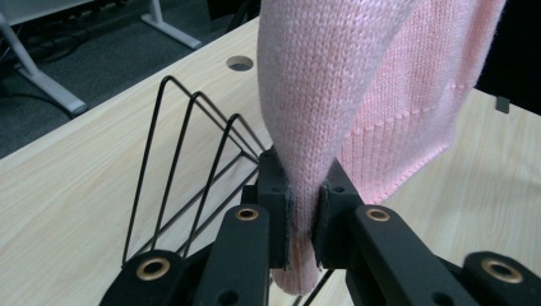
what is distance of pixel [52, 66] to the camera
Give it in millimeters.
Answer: Around 1536 mm.
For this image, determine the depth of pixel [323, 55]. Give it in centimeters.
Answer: 6.5 cm from the camera.
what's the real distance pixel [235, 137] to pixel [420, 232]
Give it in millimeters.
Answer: Close to 270 mm.
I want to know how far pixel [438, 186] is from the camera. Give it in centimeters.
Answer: Roughly 38.1 cm from the viewpoint.
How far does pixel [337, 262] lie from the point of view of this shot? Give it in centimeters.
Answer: It's 8.5 cm away.
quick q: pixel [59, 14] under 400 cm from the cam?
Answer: Yes
